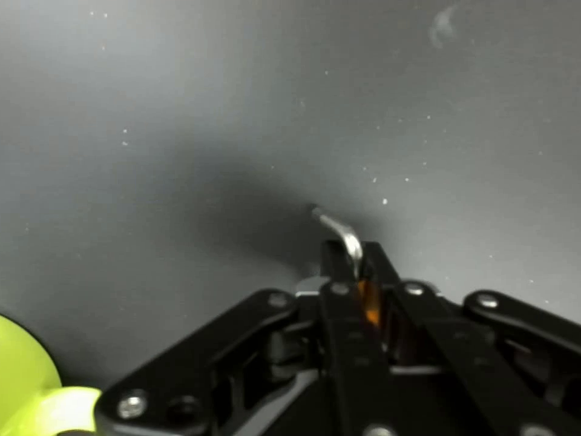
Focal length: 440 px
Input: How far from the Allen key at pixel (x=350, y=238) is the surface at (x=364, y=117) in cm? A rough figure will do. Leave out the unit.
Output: 5
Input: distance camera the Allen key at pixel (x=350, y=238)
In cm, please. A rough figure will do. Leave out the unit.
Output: 17
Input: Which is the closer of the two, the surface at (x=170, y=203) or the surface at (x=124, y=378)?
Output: surface at (x=124, y=378)
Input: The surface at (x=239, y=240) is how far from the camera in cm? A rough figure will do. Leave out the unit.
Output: 18
